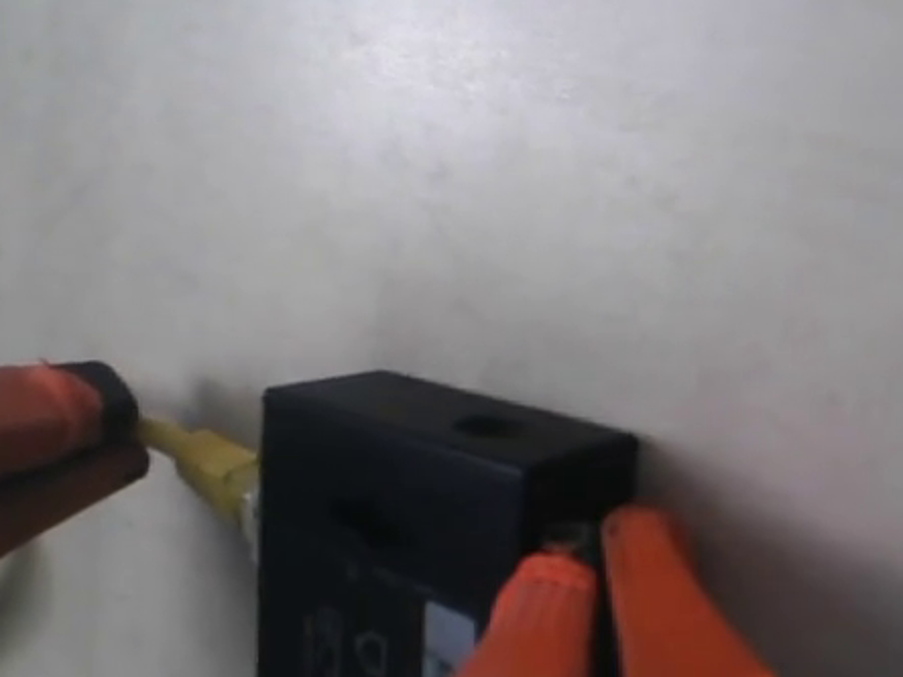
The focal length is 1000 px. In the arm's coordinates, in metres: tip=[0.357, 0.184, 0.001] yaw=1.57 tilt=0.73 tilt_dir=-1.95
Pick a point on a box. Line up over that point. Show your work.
Box: pixel (383, 493)
Going straight down, the gripper lands at: (665, 580)
Offset right in the image ≈ -0.025 m
Offset up in the image ≈ 0.012 m
Image right, in the arm's axes = (cos(yaw), sin(yaw)) = (cos(1.57), sin(1.57)) = (0.001, 1.000)
Image up, in the arm's axes = (-sin(yaw), cos(yaw)) = (-1.000, 0.001)
Move = offset right · image right + offset up · image up = -0.025 · (0.001, 1.000) + 0.012 · (-1.000, 0.001) = (-0.012, -0.025) m
Goal = tip + move = (0.357, 0.184) + (-0.012, -0.025) = (0.345, 0.159) m
Distance to move = √((-0.012)² + (-0.025)²) = 0.028 m
Lined up already (within 0.02 m)? 0.028 ≥ 0.02, so no
